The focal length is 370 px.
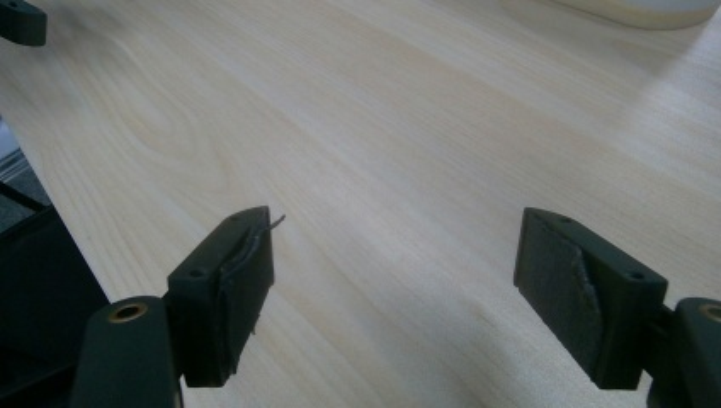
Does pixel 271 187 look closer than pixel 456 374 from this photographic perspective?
No

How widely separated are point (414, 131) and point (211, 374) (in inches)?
5.32

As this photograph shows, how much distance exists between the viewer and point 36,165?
7.48 inches

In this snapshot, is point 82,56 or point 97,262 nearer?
point 97,262

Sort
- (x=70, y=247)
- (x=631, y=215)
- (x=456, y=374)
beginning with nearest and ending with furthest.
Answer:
(x=456, y=374) → (x=631, y=215) → (x=70, y=247)

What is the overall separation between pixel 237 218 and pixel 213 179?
0.306 ft

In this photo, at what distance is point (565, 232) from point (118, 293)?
162 mm

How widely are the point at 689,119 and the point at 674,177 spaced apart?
0.111 feet

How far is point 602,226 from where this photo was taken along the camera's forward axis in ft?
0.458

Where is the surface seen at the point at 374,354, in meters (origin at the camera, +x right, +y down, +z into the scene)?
(0.005, 0.052, 0.127)

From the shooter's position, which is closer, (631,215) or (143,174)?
(631,215)

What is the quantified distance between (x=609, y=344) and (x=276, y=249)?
0.116 meters

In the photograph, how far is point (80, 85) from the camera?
219 millimetres

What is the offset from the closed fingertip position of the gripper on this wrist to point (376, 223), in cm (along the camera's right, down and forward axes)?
(-0.2, 0.2, 3.9)

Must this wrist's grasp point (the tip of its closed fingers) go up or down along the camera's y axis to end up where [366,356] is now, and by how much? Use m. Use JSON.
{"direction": "down", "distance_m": 0.046}

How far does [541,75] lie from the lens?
182 mm

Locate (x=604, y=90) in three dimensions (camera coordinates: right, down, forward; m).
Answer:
(0.115, -0.053, 0.172)

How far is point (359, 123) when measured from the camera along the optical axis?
180 millimetres

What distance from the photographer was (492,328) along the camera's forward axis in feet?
0.414

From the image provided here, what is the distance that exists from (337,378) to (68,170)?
0.171 metres

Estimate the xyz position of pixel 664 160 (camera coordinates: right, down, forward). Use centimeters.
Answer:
(12.5, -1.8, 15.1)

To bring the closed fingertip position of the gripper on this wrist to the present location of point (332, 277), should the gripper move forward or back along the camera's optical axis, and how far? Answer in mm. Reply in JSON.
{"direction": "forward", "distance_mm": 30}

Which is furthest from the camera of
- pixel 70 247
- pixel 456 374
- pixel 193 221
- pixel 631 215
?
pixel 70 247

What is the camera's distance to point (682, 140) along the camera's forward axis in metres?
0.154

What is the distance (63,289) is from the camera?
0.280 m

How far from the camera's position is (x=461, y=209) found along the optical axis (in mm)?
150

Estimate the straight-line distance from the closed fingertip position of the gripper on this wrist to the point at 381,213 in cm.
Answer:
4.1
